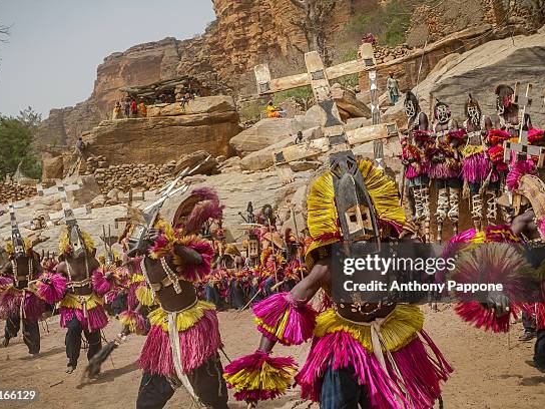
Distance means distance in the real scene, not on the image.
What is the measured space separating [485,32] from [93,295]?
18.0 m

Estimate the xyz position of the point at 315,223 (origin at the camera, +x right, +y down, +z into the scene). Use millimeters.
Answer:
(247, 107, 3045)

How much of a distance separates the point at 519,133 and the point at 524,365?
10.6ft

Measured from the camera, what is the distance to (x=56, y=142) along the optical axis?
6564cm

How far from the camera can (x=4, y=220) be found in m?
25.9

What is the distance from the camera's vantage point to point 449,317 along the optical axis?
7142 millimetres

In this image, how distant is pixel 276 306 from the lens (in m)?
3.00

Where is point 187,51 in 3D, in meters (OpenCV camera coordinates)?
(-12.13, -21.89, 75.41)

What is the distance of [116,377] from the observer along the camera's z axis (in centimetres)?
762

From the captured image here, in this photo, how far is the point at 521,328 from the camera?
6.38 m

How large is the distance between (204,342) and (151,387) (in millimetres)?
623

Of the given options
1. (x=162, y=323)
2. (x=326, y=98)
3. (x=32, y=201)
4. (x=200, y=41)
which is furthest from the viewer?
(x=200, y=41)

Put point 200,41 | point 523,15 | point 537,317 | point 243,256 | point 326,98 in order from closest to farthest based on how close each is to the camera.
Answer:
point 326,98
point 537,317
point 243,256
point 523,15
point 200,41

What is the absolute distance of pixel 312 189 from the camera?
314 cm

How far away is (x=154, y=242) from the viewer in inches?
193

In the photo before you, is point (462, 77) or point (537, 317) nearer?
point (537, 317)

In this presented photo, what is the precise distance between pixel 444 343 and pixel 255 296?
5.28 metres

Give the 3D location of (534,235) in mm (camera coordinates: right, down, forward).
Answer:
(2214, 258, 4425)

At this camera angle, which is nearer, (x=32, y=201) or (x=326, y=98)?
(x=326, y=98)

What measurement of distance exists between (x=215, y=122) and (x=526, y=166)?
79.2ft

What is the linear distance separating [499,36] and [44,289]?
1722 centimetres

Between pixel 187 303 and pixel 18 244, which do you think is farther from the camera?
pixel 18 244

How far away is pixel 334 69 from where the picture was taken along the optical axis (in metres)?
3.76
